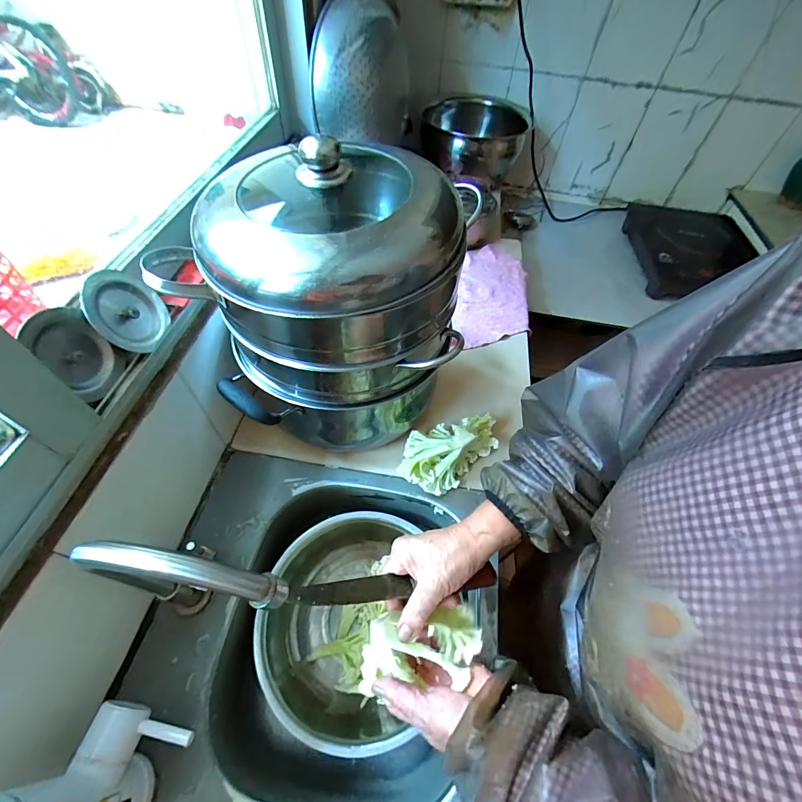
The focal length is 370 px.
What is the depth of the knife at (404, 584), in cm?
37.9
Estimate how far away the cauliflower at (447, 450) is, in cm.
54.0
